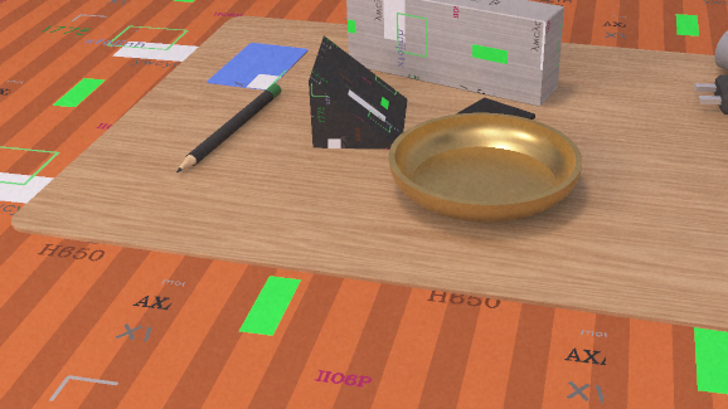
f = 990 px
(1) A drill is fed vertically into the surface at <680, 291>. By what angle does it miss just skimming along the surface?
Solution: 90 degrees
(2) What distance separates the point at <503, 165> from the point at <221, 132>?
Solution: 20.0cm
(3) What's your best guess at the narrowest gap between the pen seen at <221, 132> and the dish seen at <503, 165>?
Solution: 12.9cm
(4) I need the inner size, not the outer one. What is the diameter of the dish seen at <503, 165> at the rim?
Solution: 11.5cm
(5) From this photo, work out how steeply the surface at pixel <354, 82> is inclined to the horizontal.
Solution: 39 degrees
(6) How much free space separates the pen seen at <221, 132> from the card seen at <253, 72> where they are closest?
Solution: 0.8cm
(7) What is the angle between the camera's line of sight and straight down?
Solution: 59 degrees
